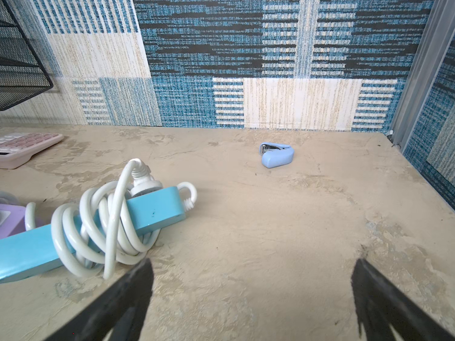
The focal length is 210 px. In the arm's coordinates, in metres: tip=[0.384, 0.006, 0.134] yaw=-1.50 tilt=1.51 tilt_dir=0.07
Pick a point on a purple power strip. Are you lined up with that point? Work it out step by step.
Purple power strip: pixel (11, 227)
Going straight down, the gripper lands: below the image
Gap right in the image ≈ -0.259 m
Gap up in the image ≈ 0.094 m
Image right, in the arm's axes = (cos(yaw), sin(yaw)) = (cos(-1.50), sin(-1.50)) = (0.071, -0.997)
Image up, in the arm's axes = (-sin(yaw), cos(yaw)) = (0.997, 0.071)
Move = gap right × image right + gap up × image up = -0.259 × (0.071, -0.997) + 0.094 × (0.997, 0.071) = (0.075, 0.265) m
New position = tip + move = (0.384, 0.006) + (0.075, 0.265) = (0.459, 0.271) m
Distance to move = √(0.075² + 0.265²) = 0.275 m
Lined up (within 0.02 m)? 0.275 ≥ 0.02, so no
